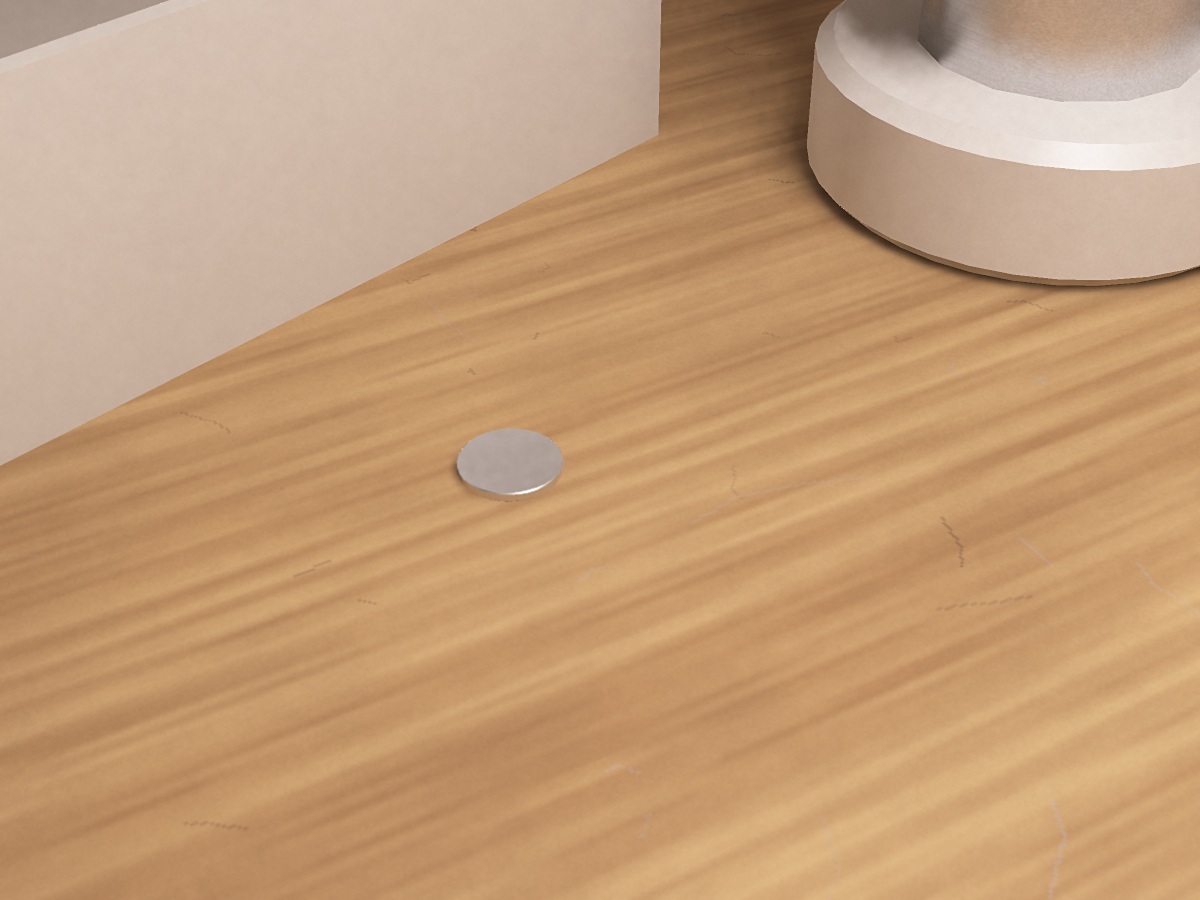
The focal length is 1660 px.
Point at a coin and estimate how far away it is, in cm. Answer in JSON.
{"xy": [510, 464], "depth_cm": 31.6}
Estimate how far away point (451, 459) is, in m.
0.321
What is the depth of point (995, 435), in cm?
32.7
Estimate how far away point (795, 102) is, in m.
0.442
